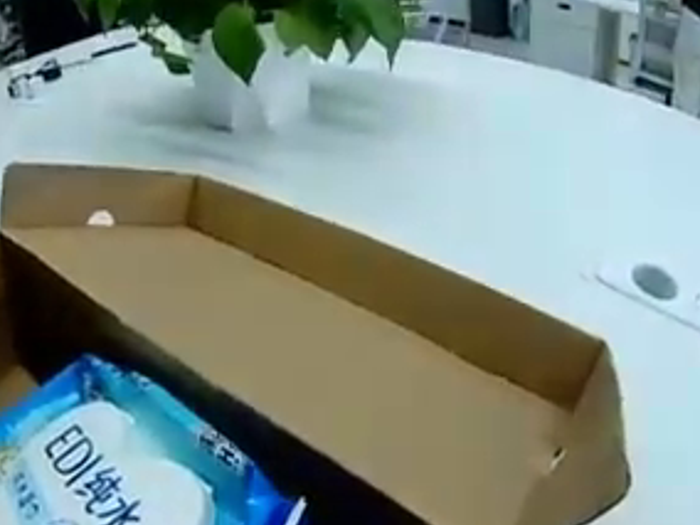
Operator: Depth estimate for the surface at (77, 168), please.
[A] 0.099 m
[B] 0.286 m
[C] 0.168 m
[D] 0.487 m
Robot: B
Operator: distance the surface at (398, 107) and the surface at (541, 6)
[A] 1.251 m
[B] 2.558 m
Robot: B
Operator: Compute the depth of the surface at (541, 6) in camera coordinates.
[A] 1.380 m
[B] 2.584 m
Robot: B
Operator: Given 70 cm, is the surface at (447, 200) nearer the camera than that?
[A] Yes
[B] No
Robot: A
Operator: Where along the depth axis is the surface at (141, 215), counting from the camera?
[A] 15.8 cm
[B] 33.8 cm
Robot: B
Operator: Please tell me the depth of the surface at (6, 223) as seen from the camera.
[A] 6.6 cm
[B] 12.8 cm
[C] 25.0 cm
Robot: C
